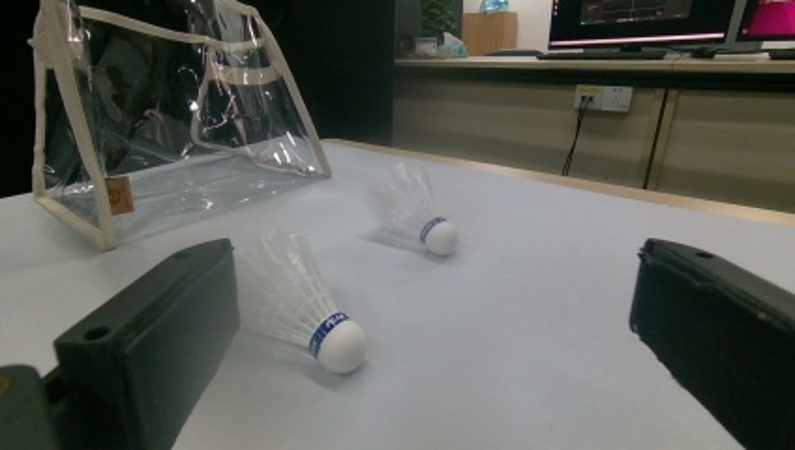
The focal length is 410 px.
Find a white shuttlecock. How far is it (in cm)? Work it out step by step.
Position in the image: (287, 308)
Edge pixels: (254, 249), (329, 370)
Size in the image = sqrt((329 - 254)^2 + (370 - 249)^2) = 142 px
True size ≈ 7.7 cm
Distance from the camera = focal length * true size / size in the image = 410 * 7.7 / 142 = 22.2 cm
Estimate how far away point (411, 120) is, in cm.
168.5
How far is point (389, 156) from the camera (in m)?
0.586
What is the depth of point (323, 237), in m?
0.350
